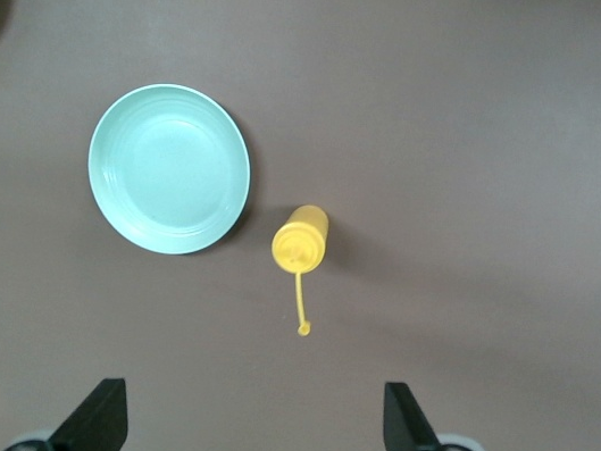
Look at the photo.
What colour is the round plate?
Light turquoise
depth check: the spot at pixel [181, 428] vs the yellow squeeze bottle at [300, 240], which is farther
The spot at pixel [181, 428] is further away.
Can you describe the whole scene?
A light turquoise plate and a yellow squeeze bottle with a dangling cap sit apart on a plain grey-brown surface, seen from above. The dark tips of a gripper show at the bottom left and bottom right.
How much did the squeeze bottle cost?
I can't tell its price from the photo.
